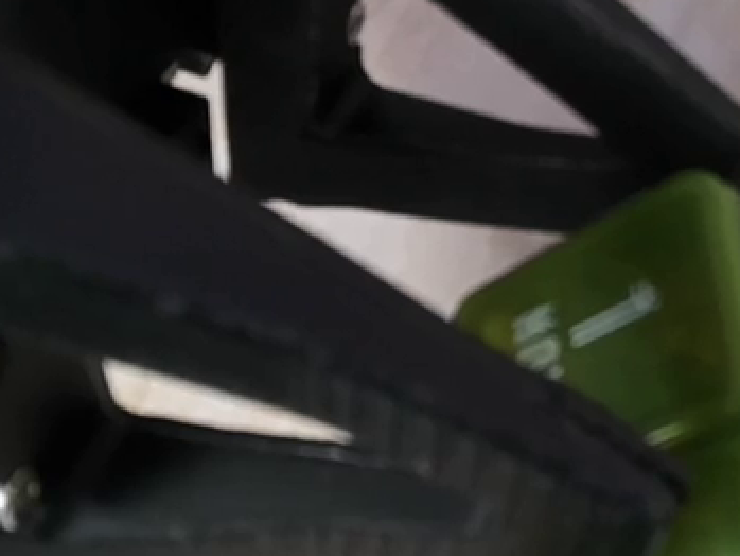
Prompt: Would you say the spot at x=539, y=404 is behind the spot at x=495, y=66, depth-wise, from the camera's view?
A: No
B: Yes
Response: A

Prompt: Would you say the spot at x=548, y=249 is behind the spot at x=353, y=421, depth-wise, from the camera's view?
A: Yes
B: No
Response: A

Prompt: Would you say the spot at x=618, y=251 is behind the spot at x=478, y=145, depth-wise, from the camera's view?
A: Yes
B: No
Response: B

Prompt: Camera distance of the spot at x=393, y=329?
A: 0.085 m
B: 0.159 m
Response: A

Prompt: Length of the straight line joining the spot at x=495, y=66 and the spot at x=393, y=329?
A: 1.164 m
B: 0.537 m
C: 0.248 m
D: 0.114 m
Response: D

